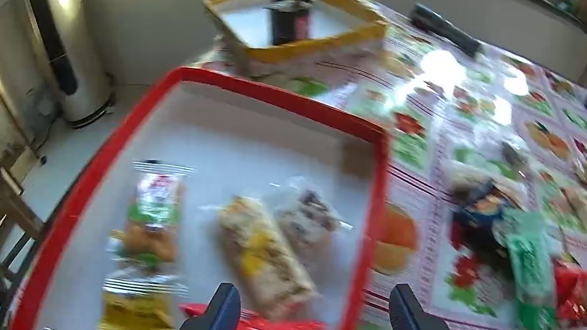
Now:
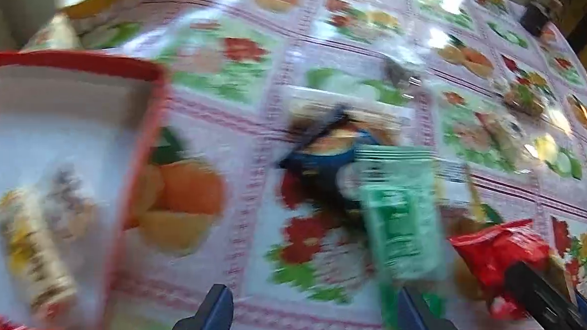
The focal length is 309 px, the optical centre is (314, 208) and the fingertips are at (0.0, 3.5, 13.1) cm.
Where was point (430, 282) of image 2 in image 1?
[549, 301]
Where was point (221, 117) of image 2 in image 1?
[405, 176]
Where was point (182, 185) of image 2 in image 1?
[389, 224]
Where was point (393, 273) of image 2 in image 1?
[529, 295]
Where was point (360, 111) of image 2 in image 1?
[499, 184]
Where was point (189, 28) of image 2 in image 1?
[367, 98]
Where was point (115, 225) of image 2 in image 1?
[359, 245]
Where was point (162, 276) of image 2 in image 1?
[377, 289]
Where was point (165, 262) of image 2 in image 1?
[379, 278]
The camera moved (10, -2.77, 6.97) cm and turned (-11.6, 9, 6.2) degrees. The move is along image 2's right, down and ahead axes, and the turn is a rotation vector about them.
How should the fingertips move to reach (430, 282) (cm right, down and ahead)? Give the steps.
In image 1: (549, 301)
Lens distortion: too large to triangulate
Estimated depth ≈ 15.6 cm
Right of the camera ≈ 6.3 cm
Down from the camera ≈ 4.0 cm
From the fingertips = (right, down, depth) - fingertips = (6.3, 4.0, 15.6) - (0.0, 3.5, 13.1) = (6.3, 0.5, 2.5) cm
Would the fingertips close on that exact spot? no
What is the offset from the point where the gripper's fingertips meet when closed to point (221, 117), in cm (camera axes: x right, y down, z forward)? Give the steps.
In image 1: (405, 176)
Lens distortion: too large to triangulate
Estimated depth ≈ 20.3 cm
Right of the camera ≈ -6.5 cm
Down from the camera ≈ -6.4 cm
From the fingertips = (right, down, depth) - fingertips = (-6.5, -6.4, 20.3) - (0.0, 3.5, 13.1) = (-6.5, -9.9, 7.2) cm
Would the fingertips close on that exact spot? no
